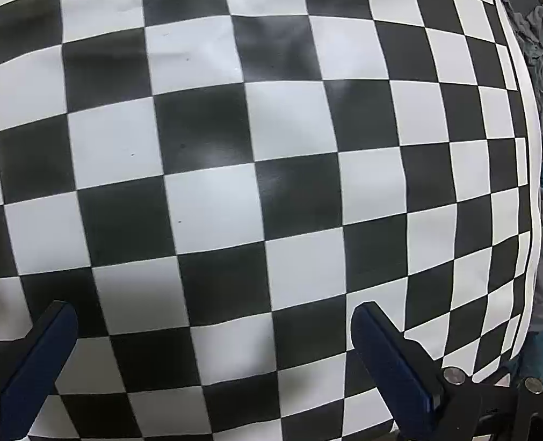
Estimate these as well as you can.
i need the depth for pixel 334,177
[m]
0.173 m

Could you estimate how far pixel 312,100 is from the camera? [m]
0.164 m

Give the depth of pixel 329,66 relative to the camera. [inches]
6.5 in

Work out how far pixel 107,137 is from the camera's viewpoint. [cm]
14.1 cm

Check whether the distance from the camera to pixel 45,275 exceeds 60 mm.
yep

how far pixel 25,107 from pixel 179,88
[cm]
8.2 cm

